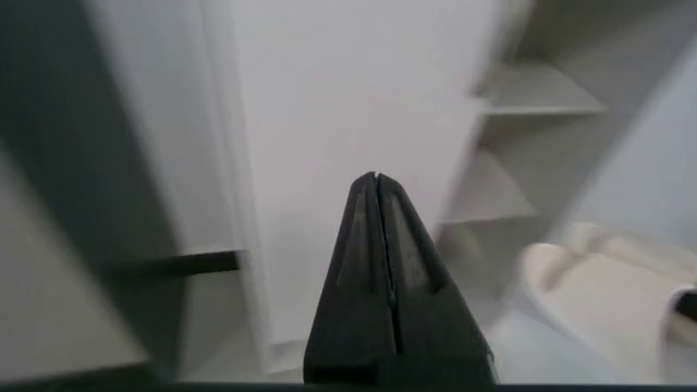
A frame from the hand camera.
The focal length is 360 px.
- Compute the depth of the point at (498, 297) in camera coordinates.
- I'd estimate 67.8 centimeters.
